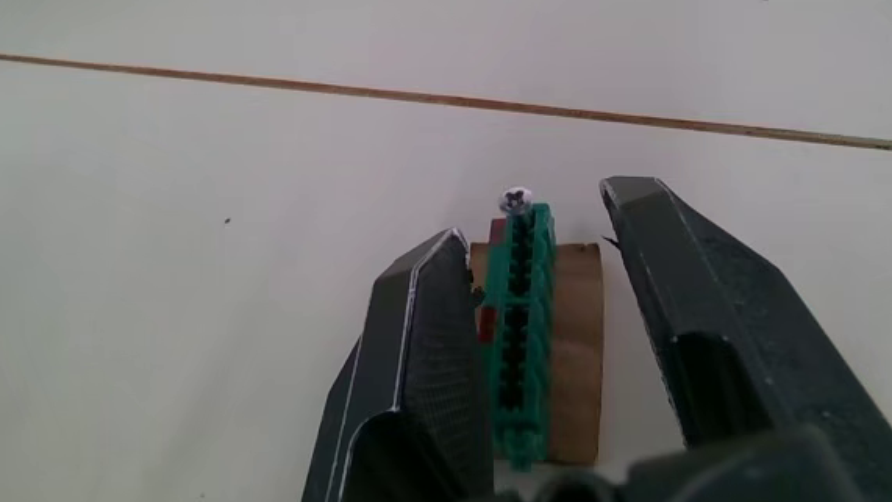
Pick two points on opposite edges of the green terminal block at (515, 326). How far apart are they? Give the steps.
True span ≈ 4.6 cm
Edge pixels: (511, 465), (520, 215)
Apparent span = √((520 - 511)² + (465 - 215)²) = 250 px
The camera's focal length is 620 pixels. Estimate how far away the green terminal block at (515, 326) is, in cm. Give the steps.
Distance = focal length · true span / apparent span = 620 · 4.6 / 250 = 11.4 cm
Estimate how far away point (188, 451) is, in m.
0.12
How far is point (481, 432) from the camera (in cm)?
8.9
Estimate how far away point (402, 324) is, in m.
0.08
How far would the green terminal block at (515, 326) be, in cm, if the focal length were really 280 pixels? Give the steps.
Distance = focal length · true span / apparent span = 280 · 4.6 / 250 = 5.2 cm
